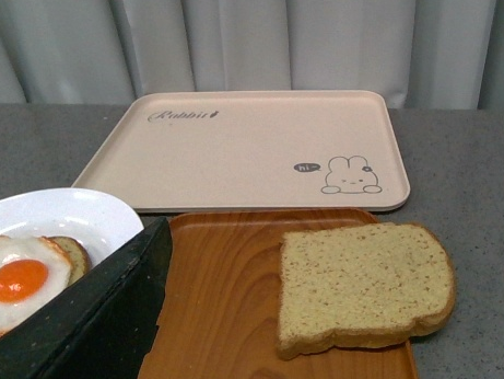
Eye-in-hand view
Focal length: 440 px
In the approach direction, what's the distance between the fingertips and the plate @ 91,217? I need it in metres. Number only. 0.253
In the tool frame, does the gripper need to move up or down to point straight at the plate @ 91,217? down
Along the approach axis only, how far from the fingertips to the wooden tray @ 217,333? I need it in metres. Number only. 0.140
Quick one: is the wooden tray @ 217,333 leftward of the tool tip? Yes.
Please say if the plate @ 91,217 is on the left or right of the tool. left
